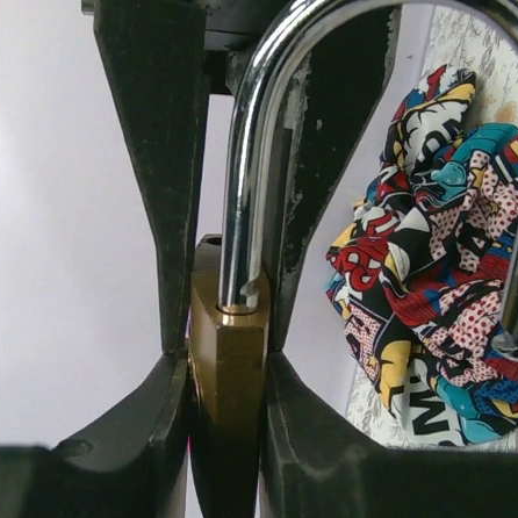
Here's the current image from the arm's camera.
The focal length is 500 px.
(1) The distance from the gripper fingertips to the brass padlock @ (227,488) is what?
Solution: ~4.9 cm
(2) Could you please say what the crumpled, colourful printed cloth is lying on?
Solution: A pale, speckled surface
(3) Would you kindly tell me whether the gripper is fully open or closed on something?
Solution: Closed on something
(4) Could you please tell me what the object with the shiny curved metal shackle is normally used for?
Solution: Locking things securely
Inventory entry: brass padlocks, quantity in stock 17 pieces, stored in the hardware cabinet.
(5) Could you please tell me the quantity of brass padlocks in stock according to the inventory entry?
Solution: 17 pieces
